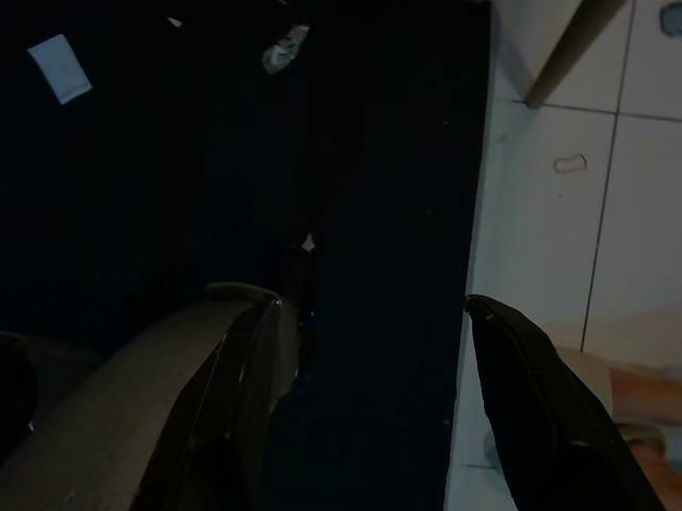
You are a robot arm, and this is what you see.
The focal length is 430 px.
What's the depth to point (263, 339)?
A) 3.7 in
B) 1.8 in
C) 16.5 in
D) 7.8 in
A)
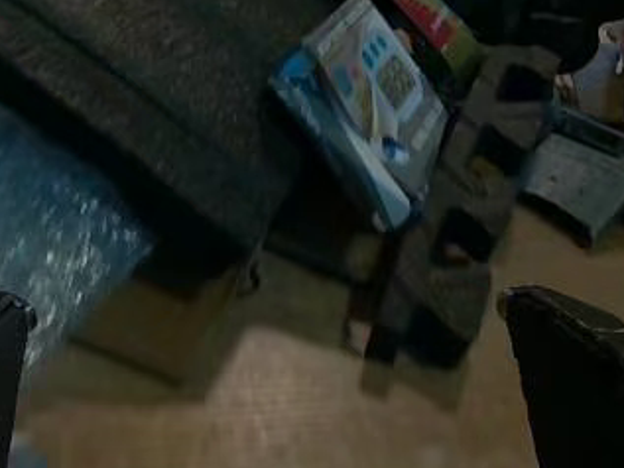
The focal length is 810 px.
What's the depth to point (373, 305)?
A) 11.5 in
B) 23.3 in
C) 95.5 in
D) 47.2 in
A)
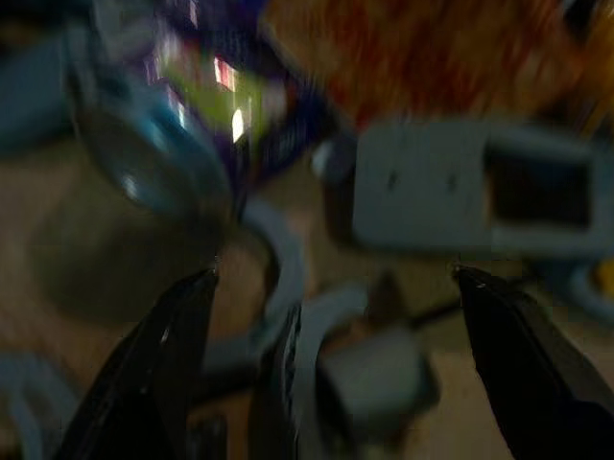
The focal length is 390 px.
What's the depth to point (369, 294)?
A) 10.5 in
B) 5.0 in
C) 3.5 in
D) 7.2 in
B)
